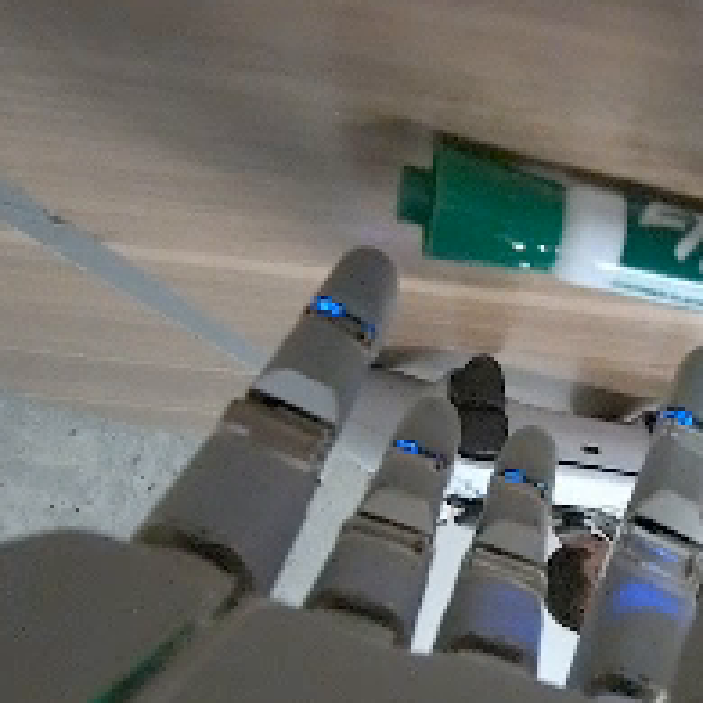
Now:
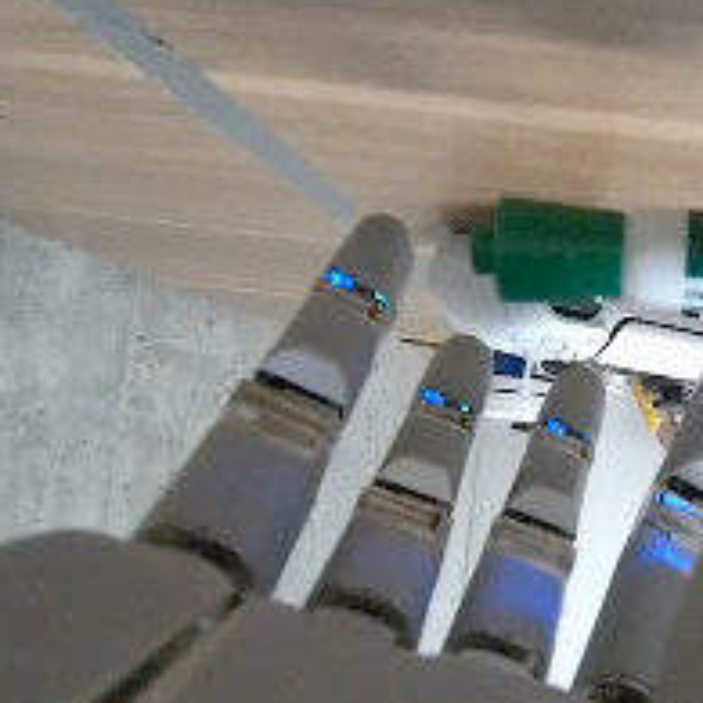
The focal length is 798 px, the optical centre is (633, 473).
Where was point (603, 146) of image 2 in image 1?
[510, 313]
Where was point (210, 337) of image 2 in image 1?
[72, 447]
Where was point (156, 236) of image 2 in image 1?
[21, 359]
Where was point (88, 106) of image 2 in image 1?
out of view
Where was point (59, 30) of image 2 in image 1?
out of view
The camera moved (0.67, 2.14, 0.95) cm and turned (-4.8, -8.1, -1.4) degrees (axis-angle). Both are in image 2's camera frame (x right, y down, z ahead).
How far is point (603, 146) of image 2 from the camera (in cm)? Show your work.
Same point in image 1: (510, 313)
Lens distortion: small, but non-square pixels can throw off triangulation
Estimated depth: about 22.8 cm
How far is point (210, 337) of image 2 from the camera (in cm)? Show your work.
Same point in image 1: (72, 447)
Lens distortion: small, but non-square pixels can throw off triangulation
Estimated depth: about 64.3 cm
